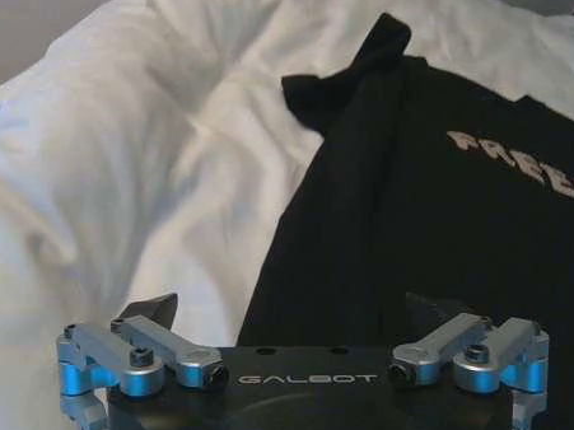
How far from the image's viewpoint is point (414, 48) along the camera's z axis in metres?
0.797

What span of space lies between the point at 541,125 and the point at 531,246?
31.1cm

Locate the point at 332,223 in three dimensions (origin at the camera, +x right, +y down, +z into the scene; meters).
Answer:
(0.033, 0.006, 0.373)

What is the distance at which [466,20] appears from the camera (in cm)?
109.6

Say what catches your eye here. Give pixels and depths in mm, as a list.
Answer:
- T-shirt (467,246): 417 mm

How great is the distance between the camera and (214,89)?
51.2 centimetres

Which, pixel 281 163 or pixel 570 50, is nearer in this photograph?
pixel 281 163

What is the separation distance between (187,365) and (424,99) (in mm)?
565

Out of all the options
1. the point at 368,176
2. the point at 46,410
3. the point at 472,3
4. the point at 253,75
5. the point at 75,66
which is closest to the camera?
the point at 46,410

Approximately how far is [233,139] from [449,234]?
7.88 inches

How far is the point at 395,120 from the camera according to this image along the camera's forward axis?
0.520 metres

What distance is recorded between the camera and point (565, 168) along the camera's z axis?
603 mm

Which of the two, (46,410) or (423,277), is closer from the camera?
(46,410)

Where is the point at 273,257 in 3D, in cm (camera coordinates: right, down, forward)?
(-1.0, 2.8, 34.0)

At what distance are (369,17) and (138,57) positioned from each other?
56.7 cm

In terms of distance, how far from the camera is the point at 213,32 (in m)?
0.576

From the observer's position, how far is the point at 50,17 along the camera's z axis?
874mm

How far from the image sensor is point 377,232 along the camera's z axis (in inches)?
15.24
